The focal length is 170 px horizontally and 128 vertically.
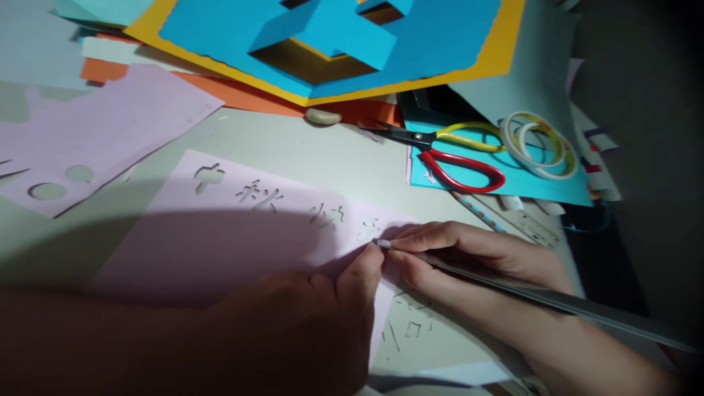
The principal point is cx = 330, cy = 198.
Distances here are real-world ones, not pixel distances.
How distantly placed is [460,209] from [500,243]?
9.2 cm

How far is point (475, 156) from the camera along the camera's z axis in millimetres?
184

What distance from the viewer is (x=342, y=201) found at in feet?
0.507

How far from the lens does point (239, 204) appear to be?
138 millimetres

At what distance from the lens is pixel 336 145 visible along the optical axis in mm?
168

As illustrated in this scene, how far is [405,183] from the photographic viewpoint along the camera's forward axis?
0.568 feet

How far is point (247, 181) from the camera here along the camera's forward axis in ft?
0.463

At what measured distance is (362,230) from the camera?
15.4cm

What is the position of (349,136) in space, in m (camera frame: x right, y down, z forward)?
(0.019, -0.083, 0.173)

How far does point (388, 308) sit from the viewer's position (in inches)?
5.57

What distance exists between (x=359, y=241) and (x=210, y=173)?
0.485 ft

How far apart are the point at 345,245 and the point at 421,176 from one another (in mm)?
119

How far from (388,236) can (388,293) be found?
0.061 metres

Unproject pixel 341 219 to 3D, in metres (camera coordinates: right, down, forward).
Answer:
(0.009, 0.026, 0.152)

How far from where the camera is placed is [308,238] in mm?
143

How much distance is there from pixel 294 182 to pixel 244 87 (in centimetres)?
13.4

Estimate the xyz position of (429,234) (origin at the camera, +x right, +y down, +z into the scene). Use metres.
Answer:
(0.067, 0.033, 0.116)
